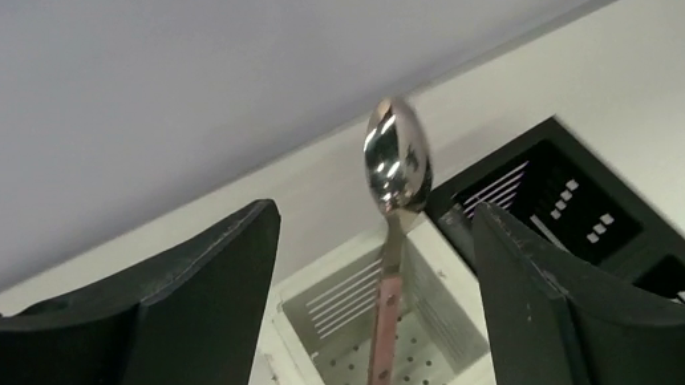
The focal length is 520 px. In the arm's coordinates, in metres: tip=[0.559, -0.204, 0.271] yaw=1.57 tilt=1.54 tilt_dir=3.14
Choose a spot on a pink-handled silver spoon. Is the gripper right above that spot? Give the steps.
Pink-handled silver spoon: pixel (384, 337)
Where the gripper would land: (376, 370)
Error right in the image ≈ 0.004 m
Error up in the image ≈ 0.014 m
Image right, in the arm's axes = (cos(yaw), sin(yaw)) = (cos(1.57), sin(1.57)) = (0.001, 1.000)
Image up, in the arm's axes = (-sin(yaw), cos(yaw)) = (-1.000, 0.001)
Move = error right × image right + error up × image up = 0.004 × (0.001, 1.000) + 0.014 × (-1.000, 0.001) = (-0.014, 0.004) m
Goal = tip + move = (0.559, -0.204) + (-0.014, 0.004) = (0.545, -0.200) m
Distance to move = √((-0.014)² + 0.004²) = 0.015 m
Lined up (within 0.02 m)? 0.015 < 0.02, so yes
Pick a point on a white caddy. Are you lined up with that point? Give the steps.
White caddy: pixel (323, 307)
Where the gripper would land: (376, 370)
Error right in the image ≈ -0.029 m
Error up in the image ≈ 0.027 m
Image right, in the arm's axes = (cos(yaw), sin(yaw)) = (cos(1.57), sin(1.57)) = (0.001, 1.000)
Image up, in the arm's axes = (-sin(yaw), cos(yaw)) = (-1.000, 0.001)
Move = error right × image right + error up × image up = -0.029 × (0.001, 1.000) + 0.027 × (-1.000, 0.001) = (-0.027, -0.029) m
Goal = tip + move = (0.559, -0.204) + (-0.027, -0.029) = (0.532, -0.233) m
Distance to move = √((-0.027)² + (-0.029)²) = 0.040 m
Lined up (within 0.02 m)? 0.040 ≥ 0.02, so no
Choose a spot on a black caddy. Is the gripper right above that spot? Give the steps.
Black caddy: pixel (559, 201)
Where the gripper would land: (376, 370)
Error right in the image ≈ 0.116 m
Error up in the image ≈ 0.102 m
Image right, in the arm's axes = (cos(yaw), sin(yaw)) = (cos(1.57), sin(1.57)) = (0.001, 1.000)
Image up, in the arm's axes = (-sin(yaw), cos(yaw)) = (-1.000, 0.001)
Move = error right × image right + error up × image up = 0.116 × (0.001, 1.000) + 0.102 × (-1.000, 0.001) = (-0.102, 0.116) m
Goal = tip + move = (0.559, -0.204) + (-0.102, 0.116) = (0.457, -0.088) m
Distance to move = √((-0.102)² + 0.116²) = 0.154 m
Lined up (within 0.02 m)? 0.154 ≥ 0.02, so no
